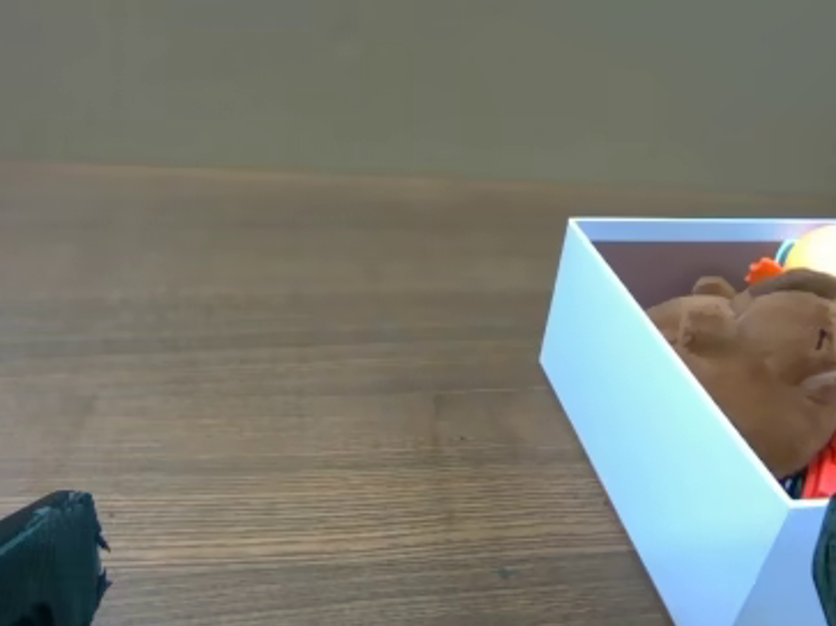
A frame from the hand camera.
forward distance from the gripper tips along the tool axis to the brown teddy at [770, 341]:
0.189 meters.
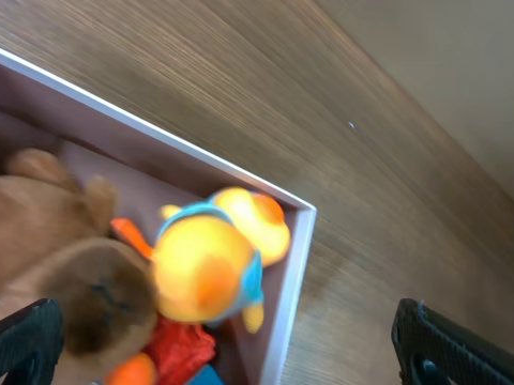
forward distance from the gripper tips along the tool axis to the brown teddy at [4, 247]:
0.043 meters.
